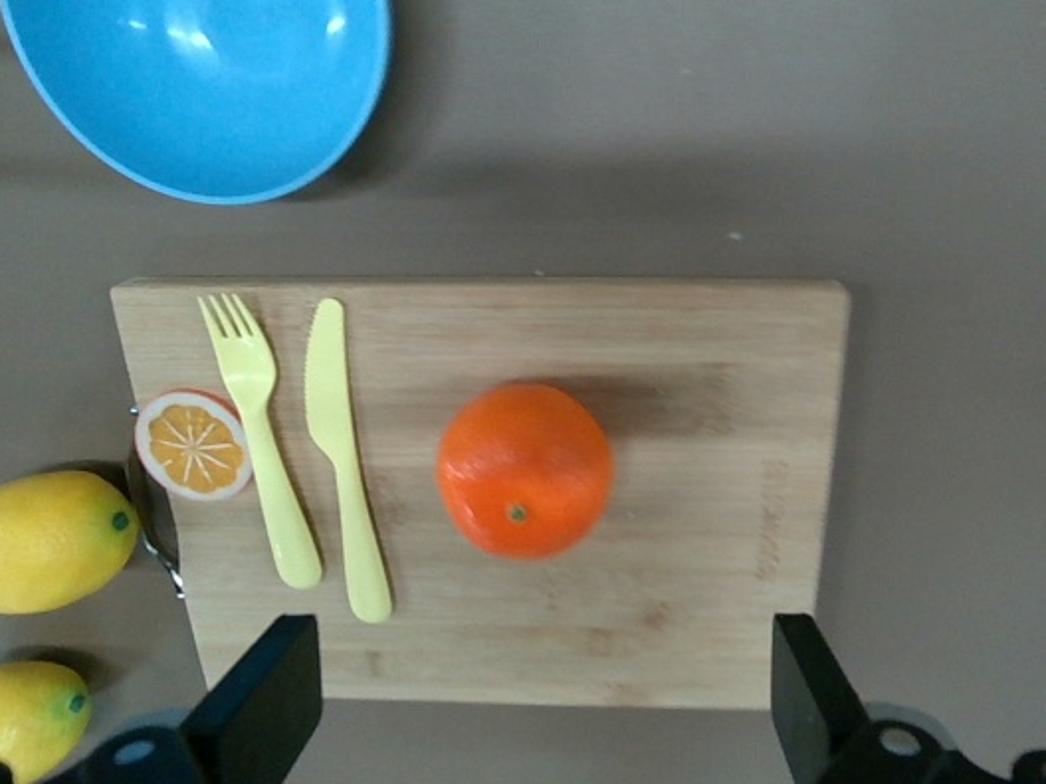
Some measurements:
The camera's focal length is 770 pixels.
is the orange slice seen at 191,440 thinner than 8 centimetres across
yes
